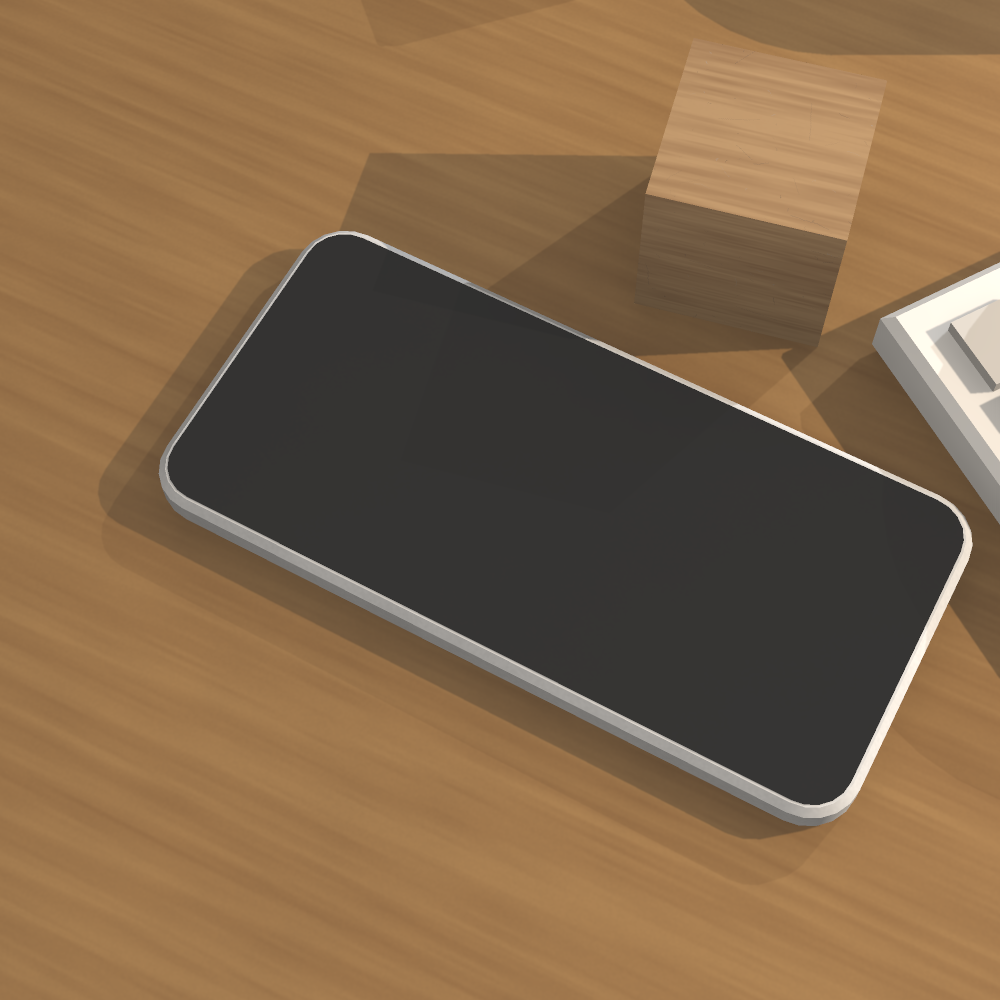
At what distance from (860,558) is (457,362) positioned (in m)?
0.089

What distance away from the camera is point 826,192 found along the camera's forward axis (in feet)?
1.184

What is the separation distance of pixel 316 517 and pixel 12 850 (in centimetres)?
8.4

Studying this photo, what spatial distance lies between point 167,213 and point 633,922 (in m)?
0.182

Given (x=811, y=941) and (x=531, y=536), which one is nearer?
(x=811, y=941)

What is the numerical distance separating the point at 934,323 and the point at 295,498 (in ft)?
0.434

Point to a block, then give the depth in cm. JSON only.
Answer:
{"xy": [755, 190], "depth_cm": 36.1}

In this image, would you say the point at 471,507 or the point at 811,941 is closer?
the point at 811,941

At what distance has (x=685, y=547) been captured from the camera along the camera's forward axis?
0.363 meters

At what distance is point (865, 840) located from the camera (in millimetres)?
345

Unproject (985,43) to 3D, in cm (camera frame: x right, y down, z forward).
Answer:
(11.0, -10.3, 42.6)

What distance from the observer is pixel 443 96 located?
0.421 metres

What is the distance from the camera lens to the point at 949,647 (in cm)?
36.2

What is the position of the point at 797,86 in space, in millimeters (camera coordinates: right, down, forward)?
(59, -82, 372)

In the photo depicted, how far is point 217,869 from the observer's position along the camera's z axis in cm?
34.4

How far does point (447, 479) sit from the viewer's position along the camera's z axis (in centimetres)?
36.9

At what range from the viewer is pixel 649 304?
395 millimetres
